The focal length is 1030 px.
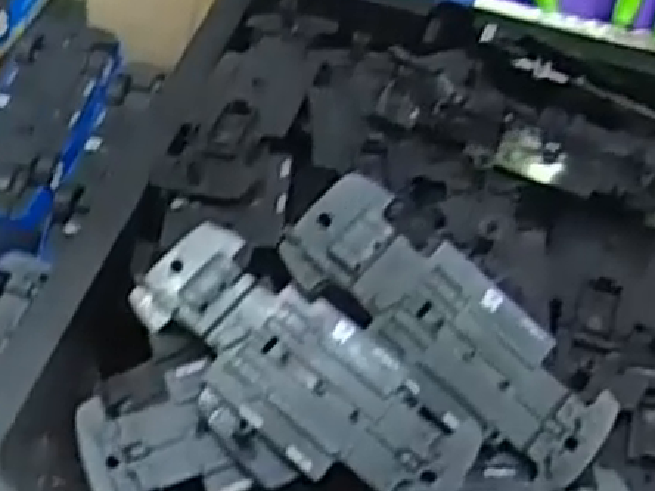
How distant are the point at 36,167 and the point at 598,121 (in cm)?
26.5

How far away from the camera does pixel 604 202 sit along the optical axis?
0.42 m

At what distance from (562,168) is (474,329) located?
0.10 m

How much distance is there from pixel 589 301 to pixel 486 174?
0.07 metres

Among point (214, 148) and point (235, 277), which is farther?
point (214, 148)

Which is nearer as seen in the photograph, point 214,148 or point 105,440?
point 105,440

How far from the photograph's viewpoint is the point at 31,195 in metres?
0.48

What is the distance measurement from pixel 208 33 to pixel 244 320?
18.5 centimetres

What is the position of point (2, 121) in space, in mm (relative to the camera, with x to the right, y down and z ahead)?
(-163, -62, 507)

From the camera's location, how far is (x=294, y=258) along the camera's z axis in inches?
13.91

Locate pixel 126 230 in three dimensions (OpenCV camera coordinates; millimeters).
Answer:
(-80, -6, 405)

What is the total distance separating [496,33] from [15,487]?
0.29m

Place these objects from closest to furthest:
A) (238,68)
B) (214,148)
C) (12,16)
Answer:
(214,148)
(238,68)
(12,16)

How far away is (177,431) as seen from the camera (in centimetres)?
34.4

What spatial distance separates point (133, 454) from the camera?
0.34 meters

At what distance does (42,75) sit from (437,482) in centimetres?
31.4

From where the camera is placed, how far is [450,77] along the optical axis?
46.8 centimetres

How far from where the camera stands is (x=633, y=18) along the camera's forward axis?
524 millimetres

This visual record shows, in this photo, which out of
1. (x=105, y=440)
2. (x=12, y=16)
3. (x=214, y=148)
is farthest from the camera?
(x=12, y=16)

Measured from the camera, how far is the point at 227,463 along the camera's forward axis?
0.34 m

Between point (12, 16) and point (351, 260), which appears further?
point (12, 16)

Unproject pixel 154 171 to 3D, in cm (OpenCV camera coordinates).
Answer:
(-7.2, -3.0, 42.2)

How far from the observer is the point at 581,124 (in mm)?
468
